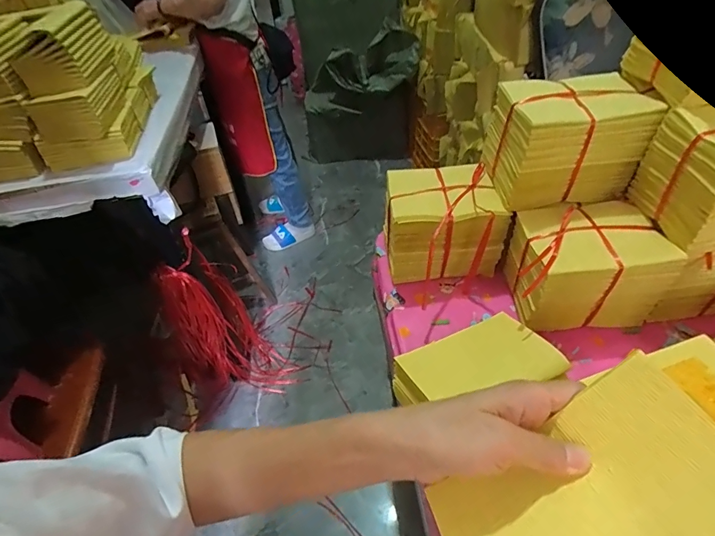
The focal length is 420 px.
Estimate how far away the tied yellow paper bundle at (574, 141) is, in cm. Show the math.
Edge pixels: (486, 130), (656, 130)
True size ≈ 22.8 cm
Size in the image = 656 - 486 = 170 px
Depth = focal length · true size / size in the image = 420 · 22.8 / 170 = 56.3 cm
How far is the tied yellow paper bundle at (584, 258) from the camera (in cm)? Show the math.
Edge pixels: (505, 260), (687, 260)
True size ≈ 24.8 cm
Size in the image = 687 - 505 = 182 px
Depth = focal length · true size / size in the image = 420 · 24.8 / 182 = 57.2 cm
